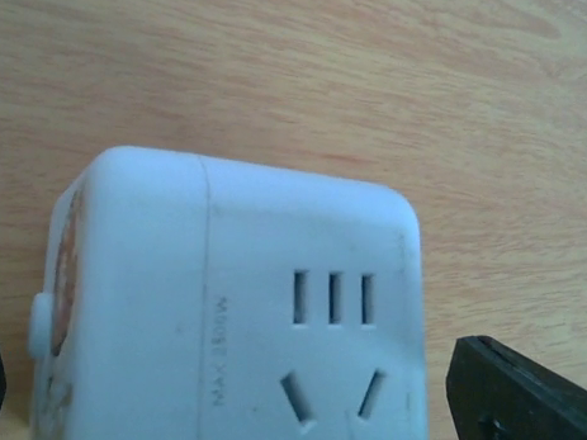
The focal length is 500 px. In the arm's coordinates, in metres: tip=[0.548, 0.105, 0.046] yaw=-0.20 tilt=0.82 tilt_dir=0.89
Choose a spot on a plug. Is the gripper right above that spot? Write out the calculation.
Plug: at (228, 329)
Spot straight below the gripper: (226, 361)
Gap right in the image ≈ -0.014 m
Gap up in the image ≈ 0.006 m
Image right, in the arm's axes = (cos(yaw), sin(yaw)) = (cos(-0.20), sin(-0.20)) = (0.980, -0.199)
Image up, in the arm's axes = (-sin(yaw), cos(yaw)) = (0.199, 0.980)
Move = gap right × image right + gap up × image up = -0.014 × (0.980, -0.199) + 0.006 × (0.199, 0.980) = (-0.013, 0.009) m
Target = tip + move = (0.548, 0.105) + (-0.013, 0.009) = (0.535, 0.114) m
Distance to move = √((-0.013)² + 0.009²) = 0.016 m
Lined up (within 0.02 m)? 0.016 < 0.02, so yes
